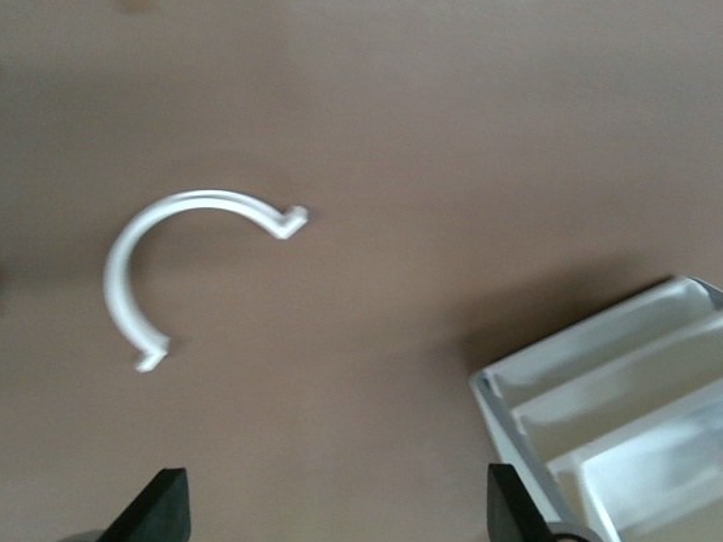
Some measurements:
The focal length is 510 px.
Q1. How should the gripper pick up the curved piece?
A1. Grip it gently across the thin band, near the middle of the arc.

Q2. distance the point at (655, 469) and the spot at (551, 515)
Report lengths in millimeters.
A2. I'd say 95 millimetres.

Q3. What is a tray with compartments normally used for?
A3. Sorting and storing small items.

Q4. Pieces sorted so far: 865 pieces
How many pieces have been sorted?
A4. 865 pieces.

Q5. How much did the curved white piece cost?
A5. Can't tell from the photo.

